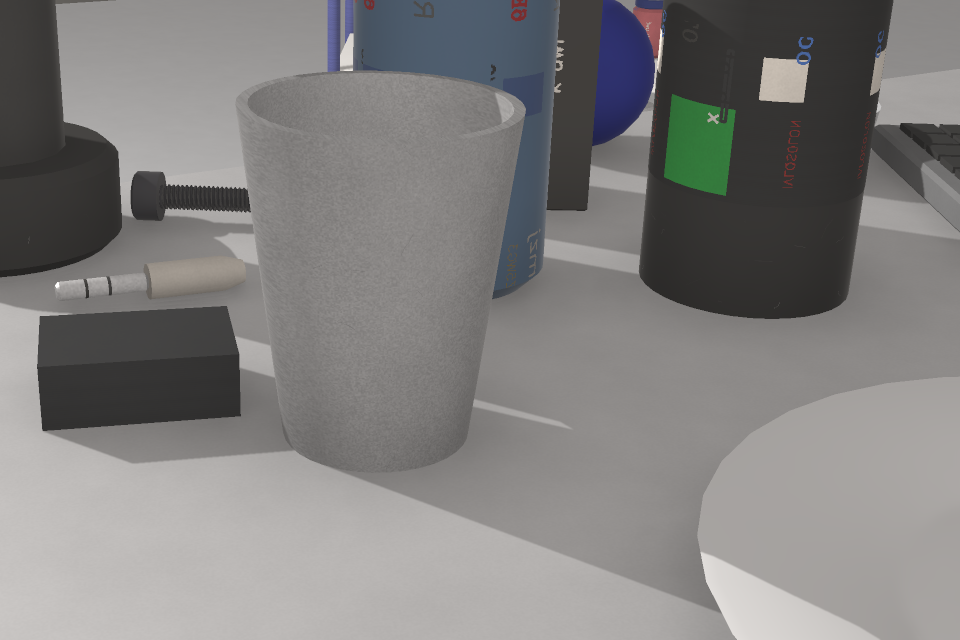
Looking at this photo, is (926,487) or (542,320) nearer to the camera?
(926,487)

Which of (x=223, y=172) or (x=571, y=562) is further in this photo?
(x=223, y=172)

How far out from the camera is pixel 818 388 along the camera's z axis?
1.444 feet

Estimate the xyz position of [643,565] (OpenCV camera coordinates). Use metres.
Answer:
(0.039, 0.059, 0.343)

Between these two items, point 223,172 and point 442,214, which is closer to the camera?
point 442,214

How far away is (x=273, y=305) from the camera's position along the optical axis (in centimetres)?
37.0

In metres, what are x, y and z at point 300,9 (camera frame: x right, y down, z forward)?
(-0.614, -1.062, 4.906)

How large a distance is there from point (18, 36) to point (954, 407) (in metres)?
0.32

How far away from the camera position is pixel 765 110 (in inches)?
18.25

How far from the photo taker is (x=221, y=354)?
39.8 cm

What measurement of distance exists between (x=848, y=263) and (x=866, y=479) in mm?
152

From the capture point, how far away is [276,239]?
1.170 feet

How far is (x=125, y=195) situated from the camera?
1.917 feet

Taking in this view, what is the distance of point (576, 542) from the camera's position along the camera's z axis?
0.35 m

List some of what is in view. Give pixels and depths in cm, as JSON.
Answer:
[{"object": "bolt", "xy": [163, 197], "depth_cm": 55.1}, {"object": "plug", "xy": [162, 279], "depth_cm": 47.7}]

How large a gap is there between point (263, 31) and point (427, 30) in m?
4.22

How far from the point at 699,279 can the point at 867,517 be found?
0.507 ft

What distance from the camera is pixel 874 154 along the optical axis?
27.27 inches
